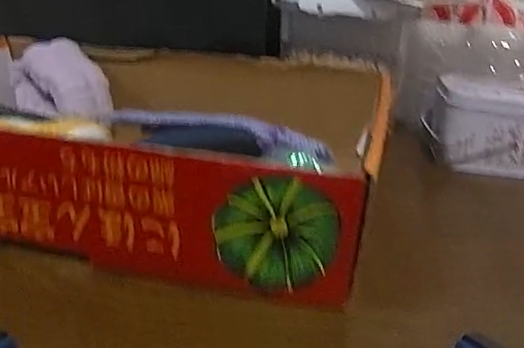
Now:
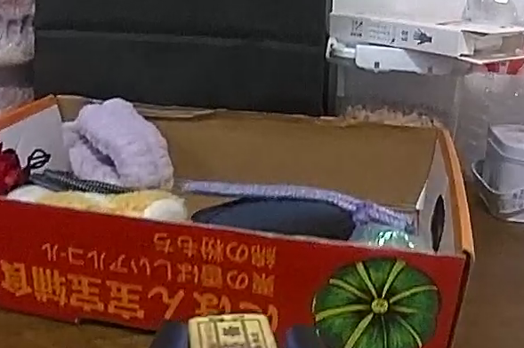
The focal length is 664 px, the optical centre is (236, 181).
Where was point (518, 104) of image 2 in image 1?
[470, 54]
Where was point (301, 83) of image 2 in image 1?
[245, 26]
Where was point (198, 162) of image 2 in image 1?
[142, 104]
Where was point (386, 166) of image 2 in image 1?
[327, 109]
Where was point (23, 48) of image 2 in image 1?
out of view
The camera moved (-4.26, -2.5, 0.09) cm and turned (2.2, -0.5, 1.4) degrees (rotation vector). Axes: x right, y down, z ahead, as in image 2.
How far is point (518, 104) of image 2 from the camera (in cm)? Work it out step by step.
Match in image 1: (470, 54)
Lens distortion: too large to triangulate
Depth: about 54.8 cm
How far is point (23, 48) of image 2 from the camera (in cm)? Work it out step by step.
Match in image 1: out of view, so can't triangulate
Depth: about 55.9 cm
